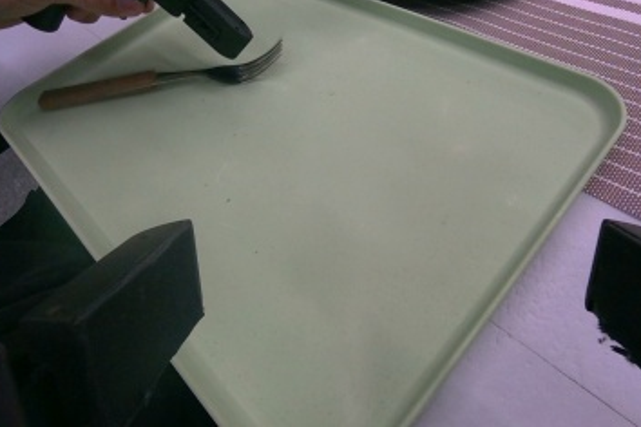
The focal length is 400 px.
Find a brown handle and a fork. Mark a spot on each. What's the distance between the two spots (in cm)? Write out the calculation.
Brown handle: pixel (73, 96), depth ≈ 30.8 cm
Fork: pixel (131, 84), depth ≈ 30.5 cm
Difference in the image plane ≈ 4.9 cm
Depth difference = 30.8 - 30.5 = 0.3 cm
Distance = √(difference in the image plane² + depth difference²) = √(4.9² + 0.3²) = 4.9 cm
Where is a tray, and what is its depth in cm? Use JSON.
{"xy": [373, 176], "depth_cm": 23.1}
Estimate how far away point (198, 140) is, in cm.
27.1
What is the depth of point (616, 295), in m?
0.080
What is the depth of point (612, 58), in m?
0.256
